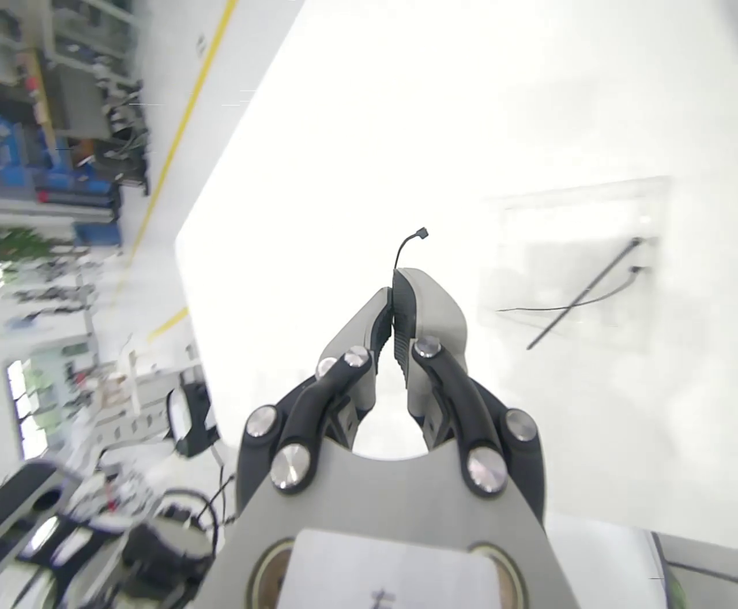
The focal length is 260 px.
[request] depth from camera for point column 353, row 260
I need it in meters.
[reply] Approximately 0.320 meters.
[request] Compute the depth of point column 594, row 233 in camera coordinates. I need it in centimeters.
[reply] Approximately 17.8 centimeters.
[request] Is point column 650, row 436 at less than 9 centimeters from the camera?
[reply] No.
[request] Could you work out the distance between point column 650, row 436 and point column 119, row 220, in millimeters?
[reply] Approximately 5550 millimeters.
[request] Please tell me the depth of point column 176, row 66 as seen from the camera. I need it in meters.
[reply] Approximately 2.133 meters.
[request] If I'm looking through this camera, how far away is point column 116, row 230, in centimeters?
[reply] Approximately 369.2 centimeters.
